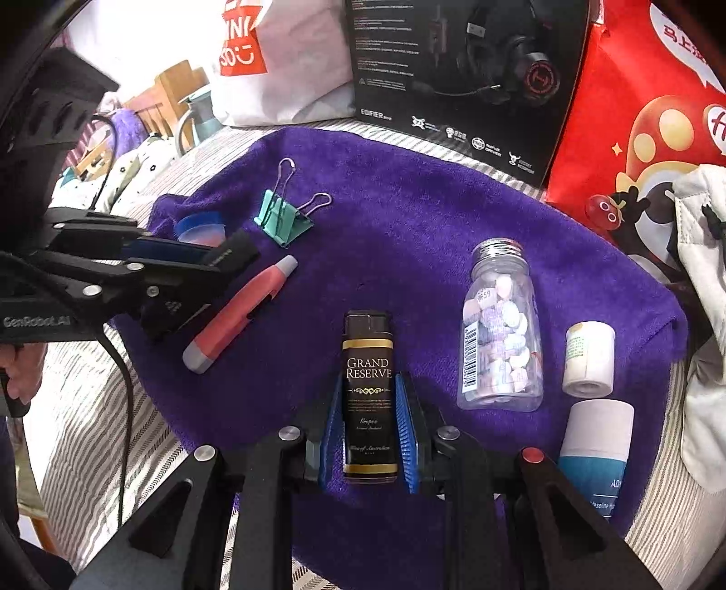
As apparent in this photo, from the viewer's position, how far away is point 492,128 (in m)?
0.182

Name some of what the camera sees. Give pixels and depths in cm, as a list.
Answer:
- purple towel (408, 213): 17.7 cm
- small white jar (589, 358): 9.8 cm
- pink pen (240, 312): 14.1 cm
- green binder clip (284, 218): 16.7 cm
- Grand Reserve lighter (367, 390): 11.6 cm

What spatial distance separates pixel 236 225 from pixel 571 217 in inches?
10.39

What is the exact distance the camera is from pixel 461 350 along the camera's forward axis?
0.415 feet

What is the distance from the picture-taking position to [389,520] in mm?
97

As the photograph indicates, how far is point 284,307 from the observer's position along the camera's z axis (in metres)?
0.152

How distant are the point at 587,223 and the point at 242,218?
271 millimetres

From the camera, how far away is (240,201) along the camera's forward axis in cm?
18.7

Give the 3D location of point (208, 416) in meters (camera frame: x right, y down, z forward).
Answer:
(-0.085, 0.057, 0.123)

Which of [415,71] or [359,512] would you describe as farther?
[415,71]

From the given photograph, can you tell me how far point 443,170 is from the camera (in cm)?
15.6

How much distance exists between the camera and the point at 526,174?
195mm

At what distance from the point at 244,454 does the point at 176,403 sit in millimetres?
69

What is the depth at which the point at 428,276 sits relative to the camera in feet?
0.505

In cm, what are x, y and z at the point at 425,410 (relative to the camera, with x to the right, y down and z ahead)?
(2.0, 3.6, 9.1)

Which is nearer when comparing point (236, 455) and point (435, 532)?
point (236, 455)

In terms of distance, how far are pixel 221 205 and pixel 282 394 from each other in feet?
0.476

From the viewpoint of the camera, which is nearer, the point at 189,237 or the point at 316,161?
the point at 189,237
